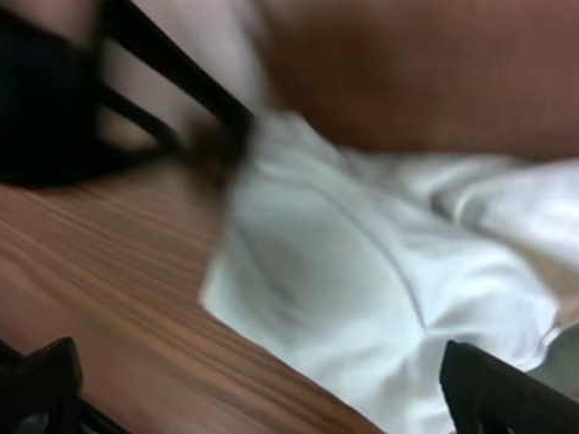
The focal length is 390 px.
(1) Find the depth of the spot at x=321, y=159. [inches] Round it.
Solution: The depth is 8 in.
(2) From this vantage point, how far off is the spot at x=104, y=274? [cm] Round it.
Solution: Looks like 31 cm.
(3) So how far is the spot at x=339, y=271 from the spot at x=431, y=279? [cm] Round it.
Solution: Somewhere around 5 cm.
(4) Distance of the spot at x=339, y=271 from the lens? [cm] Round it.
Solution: Approximately 21 cm.
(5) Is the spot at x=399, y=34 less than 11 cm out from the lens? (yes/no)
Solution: no
